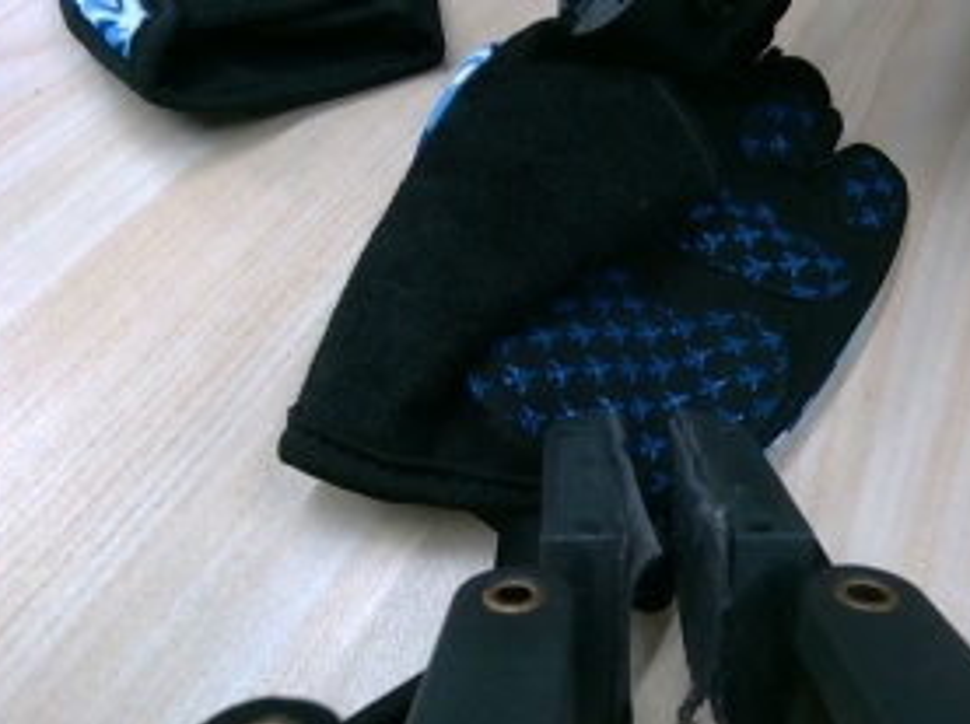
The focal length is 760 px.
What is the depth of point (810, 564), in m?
0.070
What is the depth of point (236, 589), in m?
0.114
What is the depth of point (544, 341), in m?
0.103
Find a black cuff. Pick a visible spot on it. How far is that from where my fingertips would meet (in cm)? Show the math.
Where the fingertips would meet: at (646, 470), depth ≈ 11.4 cm
Black cuff: at (211, 57), depth ≈ 15.7 cm
Ahead = object depth - fingertip depth = 15.7 - 11.4 = 4.3 cm
Right of the fingertips ≈ -8.6 cm
Down from the fingertips ≈ -8.3 cm
Total distance = sqrt(ahead^2 + right^2 + down^2) = sqrt(4.3^2 + (-8.6)^2 + (-8.3)^2) = 12.7 cm
